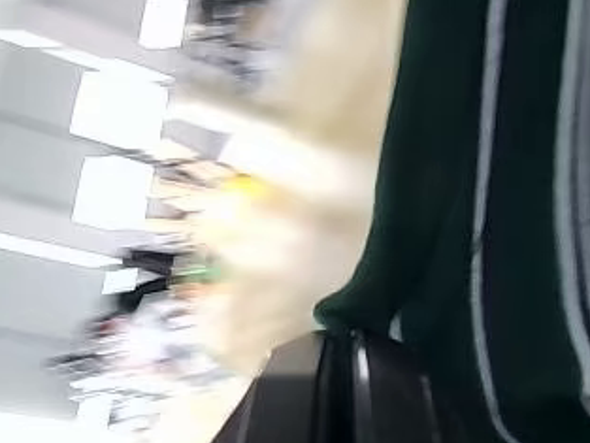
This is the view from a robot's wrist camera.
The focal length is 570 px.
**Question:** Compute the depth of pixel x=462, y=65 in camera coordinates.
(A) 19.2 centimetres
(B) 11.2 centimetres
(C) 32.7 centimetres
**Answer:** B

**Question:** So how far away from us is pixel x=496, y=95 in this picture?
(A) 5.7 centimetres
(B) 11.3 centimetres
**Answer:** B

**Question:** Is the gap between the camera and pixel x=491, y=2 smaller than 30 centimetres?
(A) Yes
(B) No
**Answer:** A

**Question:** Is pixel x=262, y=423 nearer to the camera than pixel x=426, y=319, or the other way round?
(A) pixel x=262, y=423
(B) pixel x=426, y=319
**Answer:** A

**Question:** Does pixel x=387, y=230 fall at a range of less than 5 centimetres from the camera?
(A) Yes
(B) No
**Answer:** B

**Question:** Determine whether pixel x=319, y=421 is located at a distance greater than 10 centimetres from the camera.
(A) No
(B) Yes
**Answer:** A

